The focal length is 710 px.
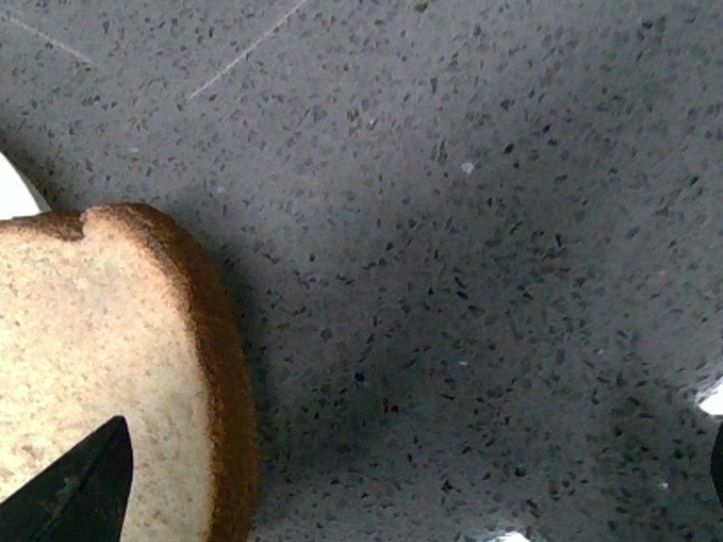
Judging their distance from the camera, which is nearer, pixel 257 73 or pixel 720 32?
pixel 720 32

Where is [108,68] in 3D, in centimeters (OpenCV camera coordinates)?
(-7.2, -5.8, 20.0)

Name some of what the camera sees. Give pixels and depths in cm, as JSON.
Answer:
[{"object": "bread", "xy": [29, 410], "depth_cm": 15.7}]

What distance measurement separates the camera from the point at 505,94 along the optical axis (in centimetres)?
16.6

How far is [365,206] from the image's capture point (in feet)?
0.569

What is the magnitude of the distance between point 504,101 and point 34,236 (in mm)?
112

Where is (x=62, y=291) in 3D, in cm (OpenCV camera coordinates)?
(-6.6, 0.5, 15.5)

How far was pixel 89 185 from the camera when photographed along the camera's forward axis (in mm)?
198

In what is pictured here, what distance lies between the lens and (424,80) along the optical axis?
0.172m

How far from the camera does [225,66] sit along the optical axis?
18.8 centimetres

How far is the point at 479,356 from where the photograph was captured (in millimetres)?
162

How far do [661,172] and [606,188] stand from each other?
0.012 meters

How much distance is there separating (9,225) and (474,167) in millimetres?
108

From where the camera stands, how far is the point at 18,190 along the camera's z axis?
0.592 ft

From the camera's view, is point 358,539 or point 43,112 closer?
point 358,539

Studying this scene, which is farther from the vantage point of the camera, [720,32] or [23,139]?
[23,139]

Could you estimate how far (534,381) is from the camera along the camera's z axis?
0.518 feet

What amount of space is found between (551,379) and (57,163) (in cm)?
14.9
